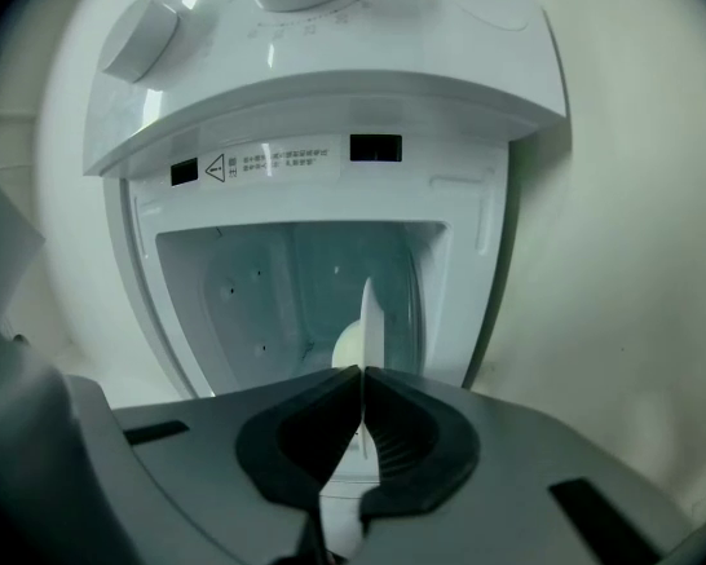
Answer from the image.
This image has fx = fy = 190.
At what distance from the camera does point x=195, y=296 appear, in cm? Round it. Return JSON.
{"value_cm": 13}
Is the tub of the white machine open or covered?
Open
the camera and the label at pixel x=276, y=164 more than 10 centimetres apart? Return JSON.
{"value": false}
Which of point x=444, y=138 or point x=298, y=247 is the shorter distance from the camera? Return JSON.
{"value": "point x=444, y=138"}
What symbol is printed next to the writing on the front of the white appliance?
It is a triangle with an exclamation mark inside.
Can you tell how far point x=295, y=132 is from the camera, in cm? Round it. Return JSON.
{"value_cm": 7}
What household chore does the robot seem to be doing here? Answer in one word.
Laundry
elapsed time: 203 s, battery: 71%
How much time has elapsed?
The elapsed time is 203 s.
